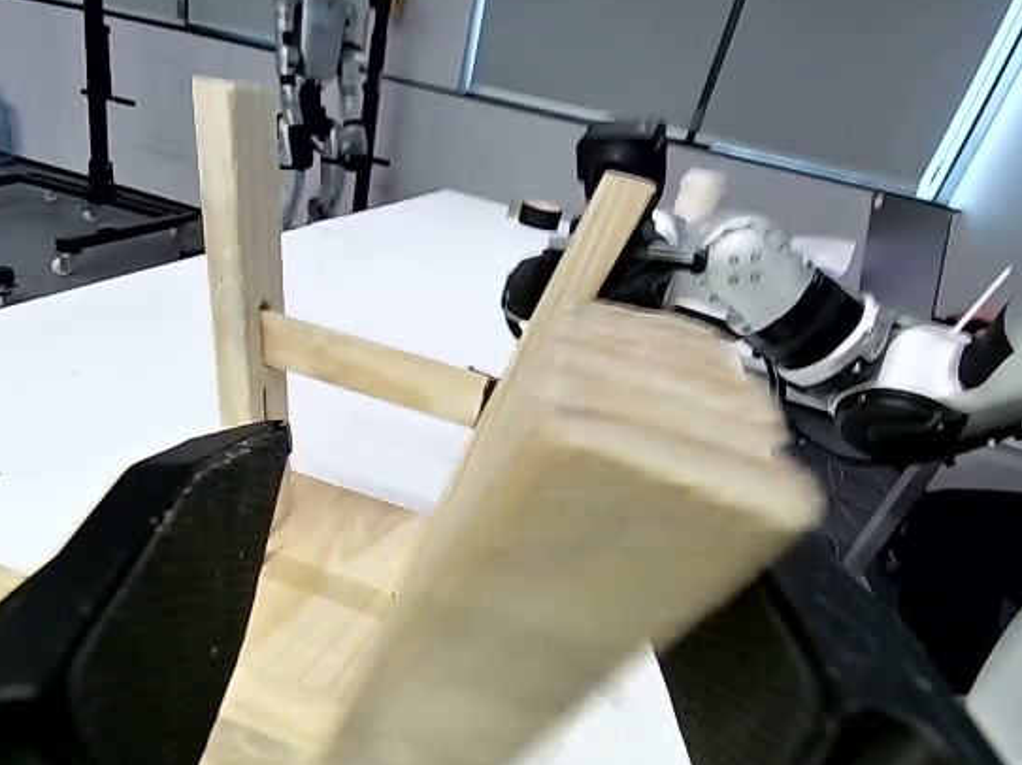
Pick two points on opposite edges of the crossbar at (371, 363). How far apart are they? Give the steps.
Physical size ~ 2.5 cm
Endpoints: (363, 394), (378, 343)
Size in pixels = sqrt((378 - 363)**2 + (394 - 343)**2) = 53 px
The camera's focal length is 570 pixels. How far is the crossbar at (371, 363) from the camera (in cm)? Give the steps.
Distance = focal length * physical size / size in pixels = 570 * 2.5 / 53 = 26.9 cm
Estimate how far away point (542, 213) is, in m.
1.222
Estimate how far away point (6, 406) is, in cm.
39.3
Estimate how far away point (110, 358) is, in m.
0.471
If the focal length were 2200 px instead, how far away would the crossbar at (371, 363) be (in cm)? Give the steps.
Distance = focal length * physical size / size in pixels = 2200 * 2.5 / 53 = 103.8 cm
